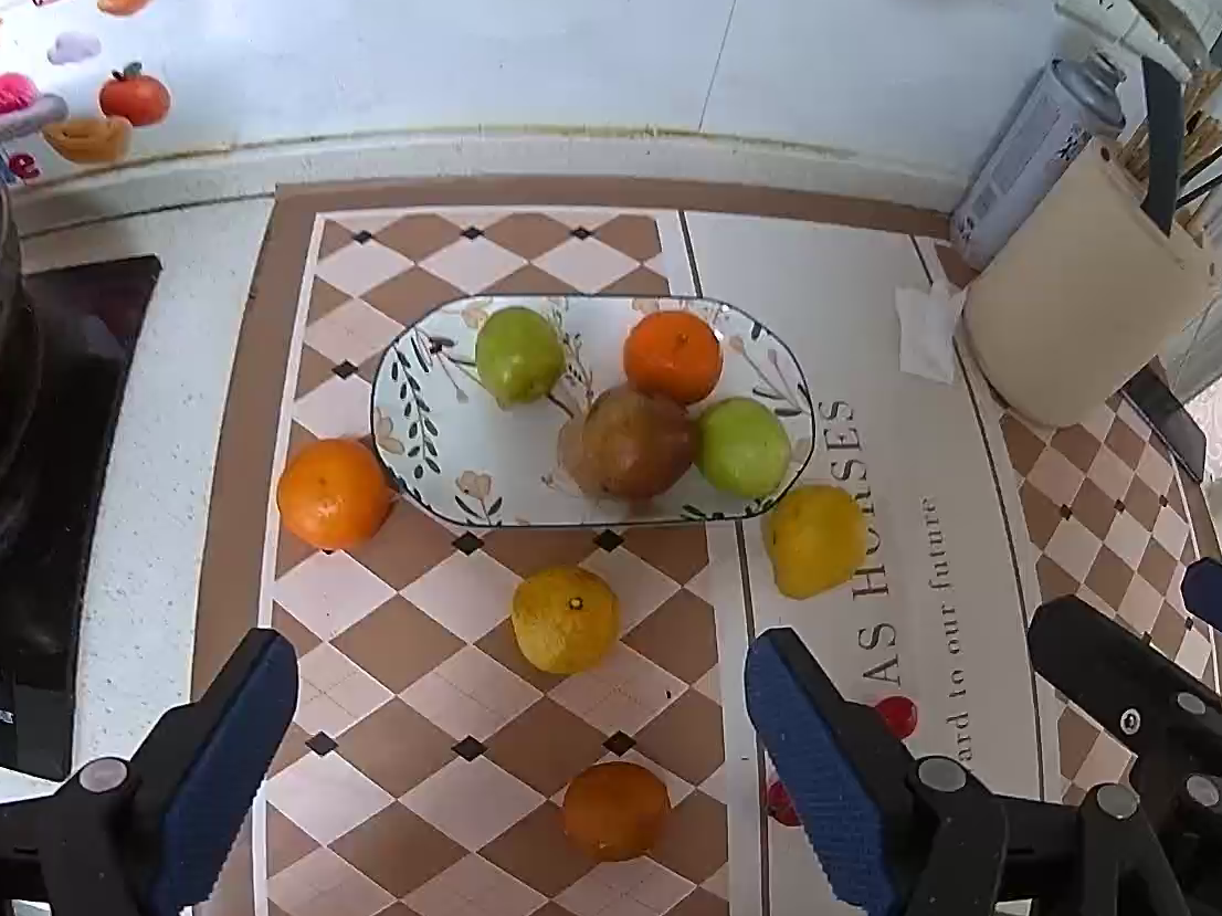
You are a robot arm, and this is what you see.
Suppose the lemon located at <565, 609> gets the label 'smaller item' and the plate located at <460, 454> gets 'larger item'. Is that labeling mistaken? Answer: No.
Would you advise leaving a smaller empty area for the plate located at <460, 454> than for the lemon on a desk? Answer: No.
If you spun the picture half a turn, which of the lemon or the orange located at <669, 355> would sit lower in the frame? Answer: The orange.
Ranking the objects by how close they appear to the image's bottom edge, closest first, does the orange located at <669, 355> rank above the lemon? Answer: No.
